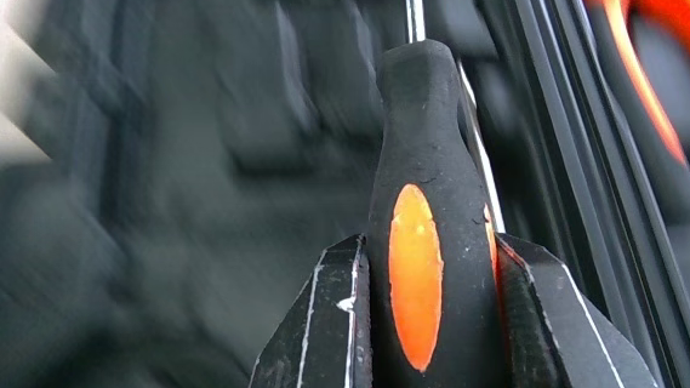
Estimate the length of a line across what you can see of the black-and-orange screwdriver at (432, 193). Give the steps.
Actual span ≈ 2.0 cm
Edge pixels: (372, 199), (482, 189)
Span in pixels = √((482 - 372)² + (199 - 189)²) = 110 px
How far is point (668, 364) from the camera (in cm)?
9.8
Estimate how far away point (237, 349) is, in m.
0.100
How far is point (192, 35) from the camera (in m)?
0.151
